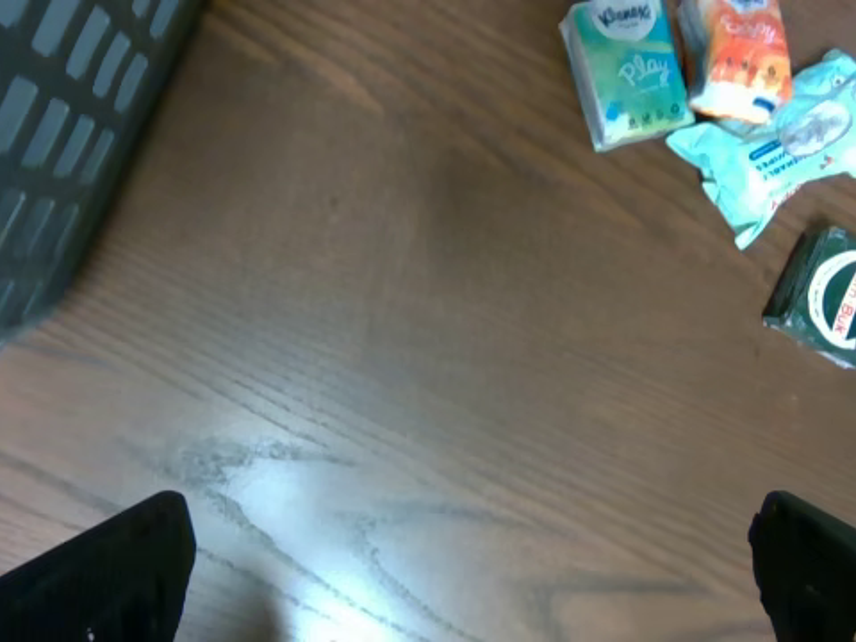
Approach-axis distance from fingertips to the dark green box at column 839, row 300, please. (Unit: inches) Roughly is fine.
around 9 inches
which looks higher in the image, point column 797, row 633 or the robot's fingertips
the robot's fingertips
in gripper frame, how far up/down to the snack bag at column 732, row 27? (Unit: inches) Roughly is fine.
3 inches up
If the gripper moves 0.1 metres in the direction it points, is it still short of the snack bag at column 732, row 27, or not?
yes
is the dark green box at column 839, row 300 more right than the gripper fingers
yes
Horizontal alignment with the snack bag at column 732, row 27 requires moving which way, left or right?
right
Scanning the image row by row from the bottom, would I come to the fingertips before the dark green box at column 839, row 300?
yes
